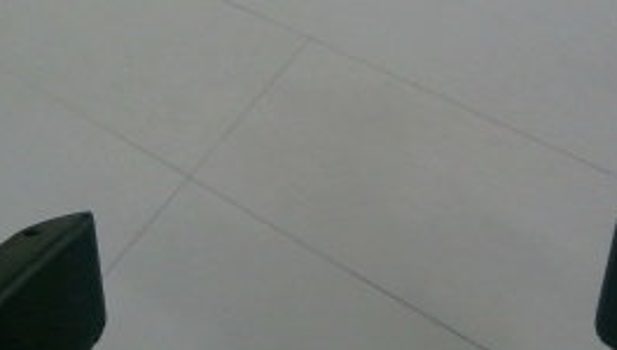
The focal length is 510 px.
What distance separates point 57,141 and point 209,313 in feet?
0.350

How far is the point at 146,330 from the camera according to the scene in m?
0.179

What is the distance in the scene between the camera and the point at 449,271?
18.9 centimetres

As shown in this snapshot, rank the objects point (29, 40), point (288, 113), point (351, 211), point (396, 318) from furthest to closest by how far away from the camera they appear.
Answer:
point (29, 40) > point (288, 113) > point (351, 211) > point (396, 318)

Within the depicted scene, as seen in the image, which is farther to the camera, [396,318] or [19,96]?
[19,96]

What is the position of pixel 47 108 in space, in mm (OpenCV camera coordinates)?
(-119, -30, 231)

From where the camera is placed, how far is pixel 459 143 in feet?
0.716

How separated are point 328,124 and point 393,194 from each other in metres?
0.043

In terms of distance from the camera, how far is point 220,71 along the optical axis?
24.1 centimetres

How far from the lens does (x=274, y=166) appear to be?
0.701 ft

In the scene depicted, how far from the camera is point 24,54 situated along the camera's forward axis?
248mm

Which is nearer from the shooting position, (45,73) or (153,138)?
(153,138)

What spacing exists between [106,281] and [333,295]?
3.37 inches

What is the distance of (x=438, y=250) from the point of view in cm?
19.3

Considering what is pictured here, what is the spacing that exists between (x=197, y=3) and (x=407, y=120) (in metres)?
0.126

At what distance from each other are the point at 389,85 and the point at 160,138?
0.105 meters

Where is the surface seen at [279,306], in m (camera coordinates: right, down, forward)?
(-0.011, 0.048, 0.183)

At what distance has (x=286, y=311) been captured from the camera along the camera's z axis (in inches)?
7.16

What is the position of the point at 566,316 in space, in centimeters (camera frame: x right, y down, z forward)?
(9.2, 5.1, 17.9)

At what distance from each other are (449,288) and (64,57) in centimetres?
20.7

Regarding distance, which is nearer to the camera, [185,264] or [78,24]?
[185,264]

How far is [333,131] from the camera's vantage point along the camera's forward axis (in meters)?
0.222

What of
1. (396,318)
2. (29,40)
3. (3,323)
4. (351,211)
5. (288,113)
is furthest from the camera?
(29,40)
